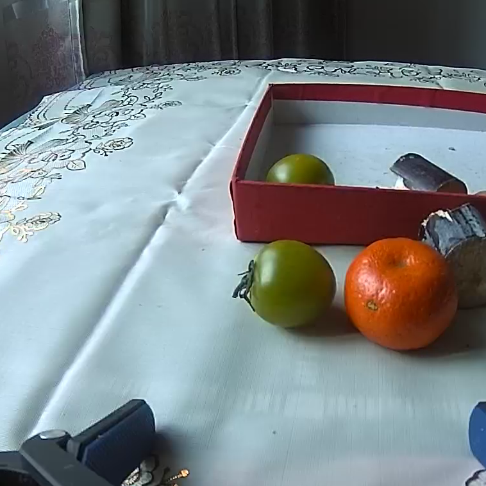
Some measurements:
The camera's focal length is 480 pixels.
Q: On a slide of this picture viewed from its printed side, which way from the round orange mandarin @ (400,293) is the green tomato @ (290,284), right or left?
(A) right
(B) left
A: B
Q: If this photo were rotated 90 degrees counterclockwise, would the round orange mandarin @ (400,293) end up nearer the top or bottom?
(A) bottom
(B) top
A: B
